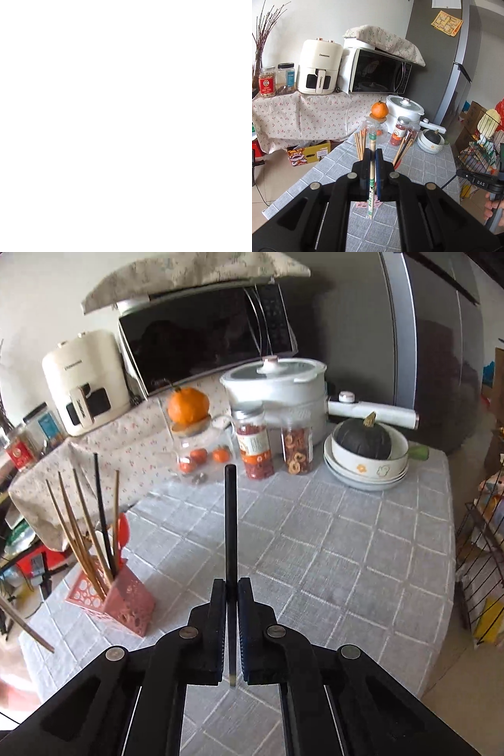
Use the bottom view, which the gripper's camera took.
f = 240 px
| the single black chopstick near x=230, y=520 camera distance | 11.9 centimetres |
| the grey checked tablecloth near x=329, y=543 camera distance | 33.8 centimetres |
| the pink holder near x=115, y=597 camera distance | 22.7 centimetres |
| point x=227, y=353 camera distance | 56.4 centimetres |
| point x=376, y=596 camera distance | 26.5 centimetres |
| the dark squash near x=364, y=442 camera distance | 35.3 centimetres |
